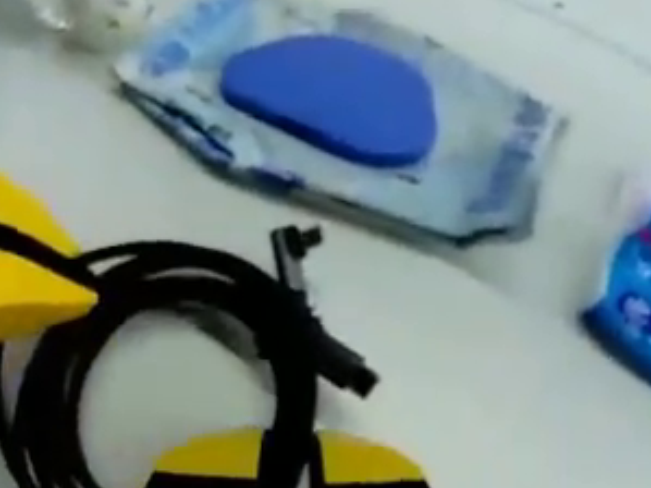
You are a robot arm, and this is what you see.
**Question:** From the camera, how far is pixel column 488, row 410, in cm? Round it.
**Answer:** 14 cm

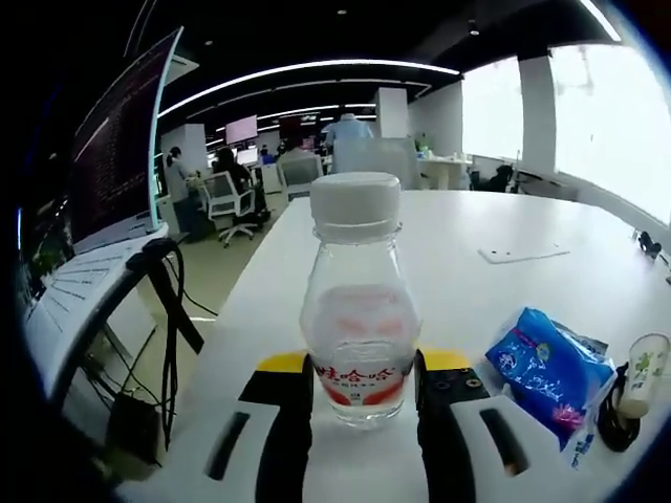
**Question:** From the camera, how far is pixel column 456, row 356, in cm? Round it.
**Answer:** 9 cm

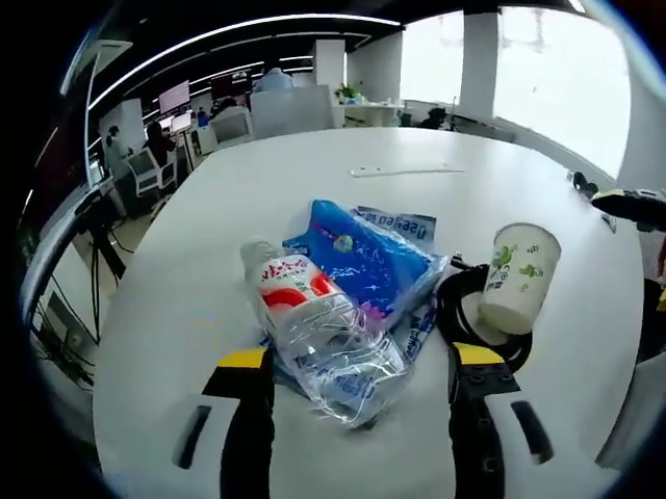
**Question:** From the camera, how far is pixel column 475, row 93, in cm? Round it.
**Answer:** 196 cm

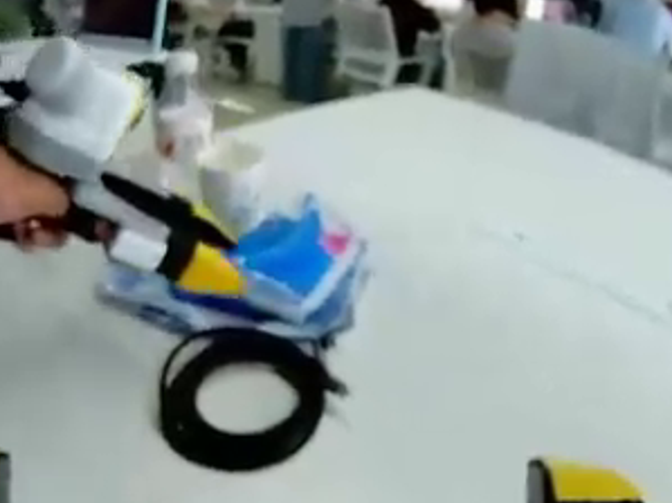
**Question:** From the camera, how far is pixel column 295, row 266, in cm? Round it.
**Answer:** 38 cm

